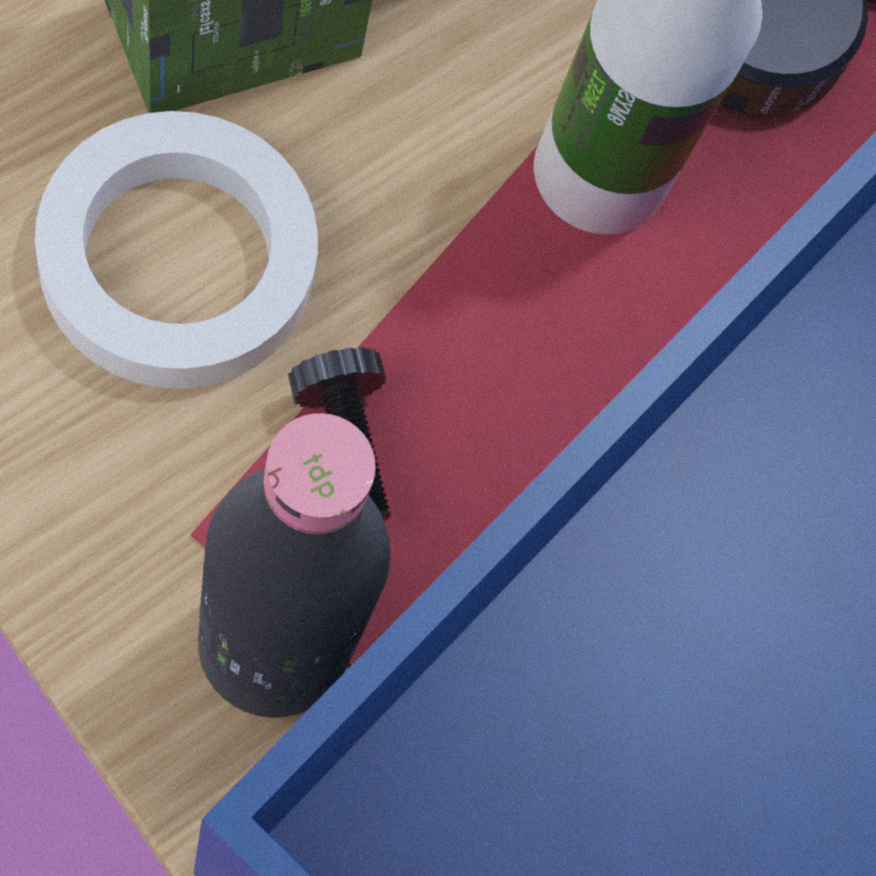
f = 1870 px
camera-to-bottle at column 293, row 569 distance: 22.2 inches
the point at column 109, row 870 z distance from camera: 53.2 inches
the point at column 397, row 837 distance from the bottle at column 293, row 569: 7.5 inches
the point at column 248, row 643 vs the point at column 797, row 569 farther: the point at column 797, row 569
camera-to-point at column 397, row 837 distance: 28.1 inches
